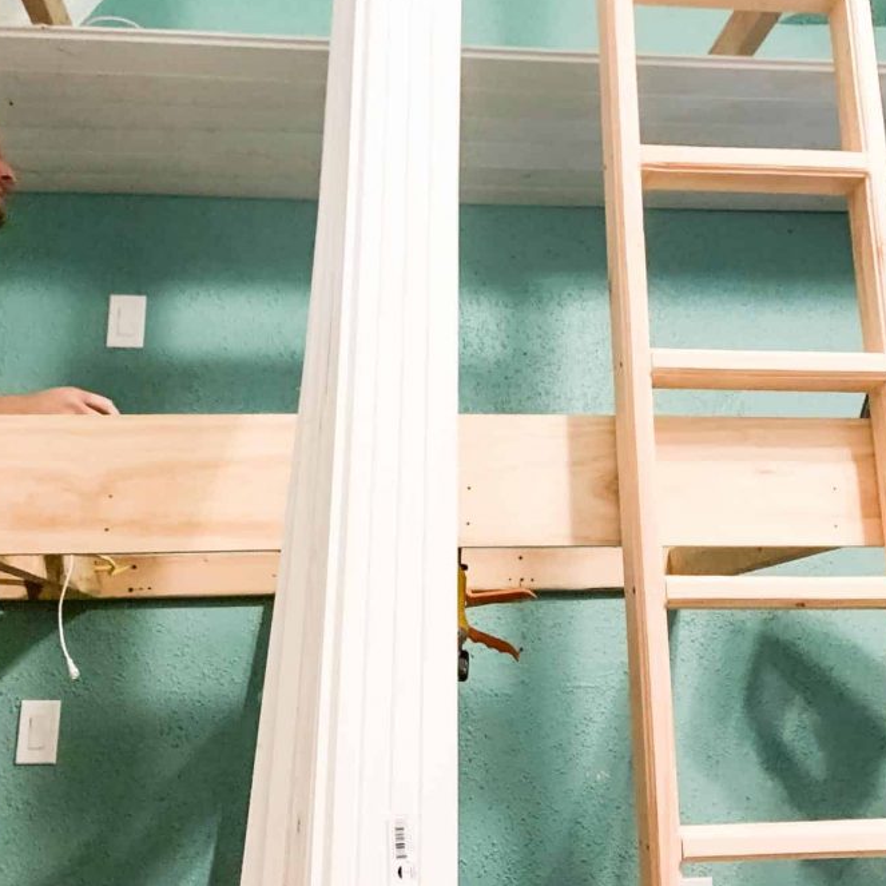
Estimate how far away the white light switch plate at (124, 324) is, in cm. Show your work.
Endpoints: (126, 294), (126, 349)
Actual size ≈ 12.6 cm
Apparent size = 349 - 294 = 55 px
Focal length ≈ 1060 px
Depth = focal length * actual size / apparent size = 1060 * 12.6 / 55 = 242.8 cm
